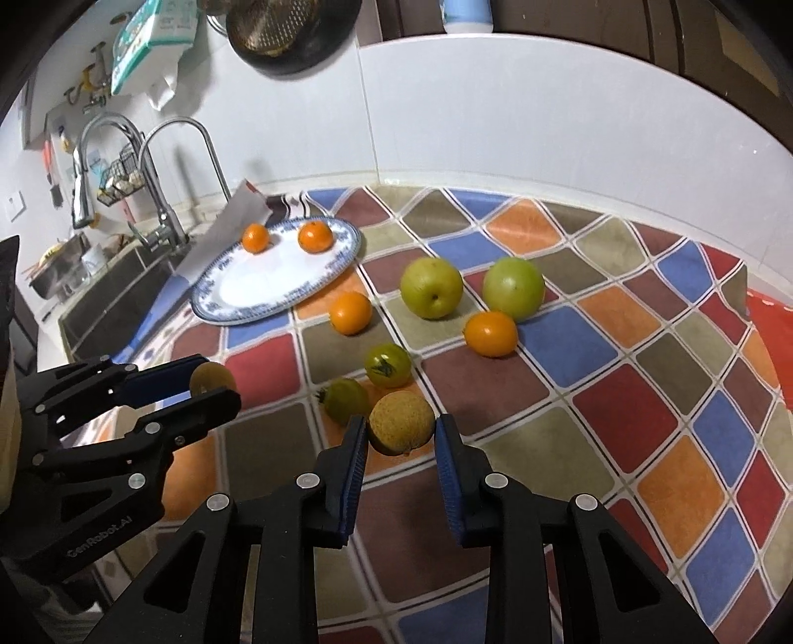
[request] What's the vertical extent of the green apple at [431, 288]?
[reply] 4.4cm
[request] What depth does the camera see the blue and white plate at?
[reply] 32.2cm
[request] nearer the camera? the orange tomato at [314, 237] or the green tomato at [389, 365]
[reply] the green tomato
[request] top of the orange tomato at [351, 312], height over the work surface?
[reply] 2.7cm
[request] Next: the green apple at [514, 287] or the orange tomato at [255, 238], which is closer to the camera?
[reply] the green apple
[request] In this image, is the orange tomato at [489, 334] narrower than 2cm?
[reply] no
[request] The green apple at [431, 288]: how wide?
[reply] 4.8cm
